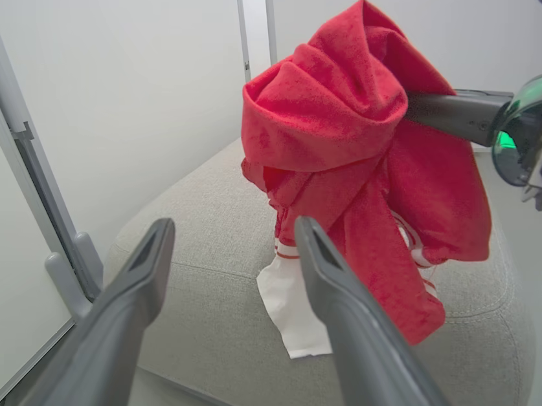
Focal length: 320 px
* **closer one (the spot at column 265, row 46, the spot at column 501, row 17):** spot at column 501, row 17
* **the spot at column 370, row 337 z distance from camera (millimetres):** 63
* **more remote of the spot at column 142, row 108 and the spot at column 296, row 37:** spot at column 296, row 37
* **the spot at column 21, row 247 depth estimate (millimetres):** 560
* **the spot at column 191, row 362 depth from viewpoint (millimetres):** 436
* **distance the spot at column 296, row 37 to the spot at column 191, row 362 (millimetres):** 1402
